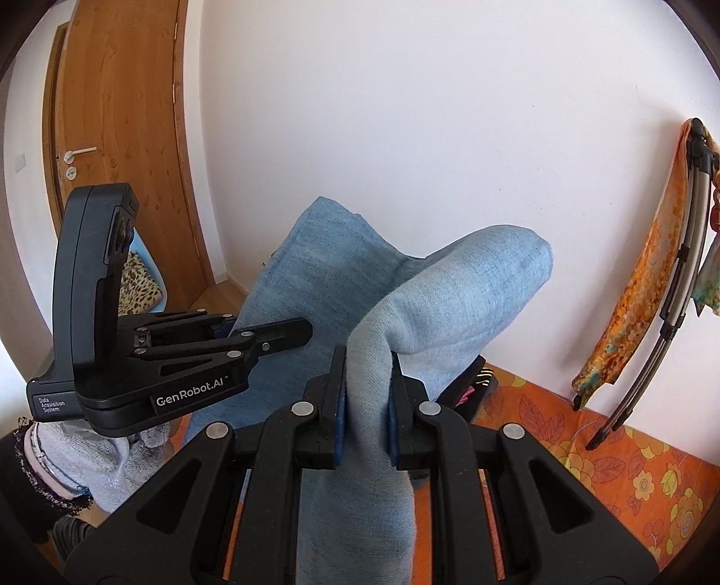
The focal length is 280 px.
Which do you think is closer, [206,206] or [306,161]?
[306,161]

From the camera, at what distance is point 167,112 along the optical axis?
3.141 ft

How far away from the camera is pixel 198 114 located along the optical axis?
110.7 cm

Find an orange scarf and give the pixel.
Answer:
(648, 288)

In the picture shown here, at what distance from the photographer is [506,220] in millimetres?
389

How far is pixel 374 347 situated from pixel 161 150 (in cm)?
153.8

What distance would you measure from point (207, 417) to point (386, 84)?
56.4cm

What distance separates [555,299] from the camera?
371 mm

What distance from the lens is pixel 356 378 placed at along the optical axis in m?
0.098

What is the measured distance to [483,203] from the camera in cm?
40.6

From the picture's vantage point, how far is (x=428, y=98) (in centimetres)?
38.7

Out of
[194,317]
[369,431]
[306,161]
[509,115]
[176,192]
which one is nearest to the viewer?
[369,431]

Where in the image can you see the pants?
[450, 288]

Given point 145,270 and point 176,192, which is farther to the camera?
point 176,192

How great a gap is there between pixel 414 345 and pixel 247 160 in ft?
3.395

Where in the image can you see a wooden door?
(122, 135)

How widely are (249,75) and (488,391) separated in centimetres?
113.0

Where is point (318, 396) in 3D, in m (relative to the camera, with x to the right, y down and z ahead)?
(-0.014, 0.037, 0.086)

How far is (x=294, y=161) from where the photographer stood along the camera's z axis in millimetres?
706

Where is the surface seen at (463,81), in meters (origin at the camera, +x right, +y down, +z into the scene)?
(0.161, -0.325, 0.332)

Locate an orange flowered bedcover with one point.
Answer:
[630,473]
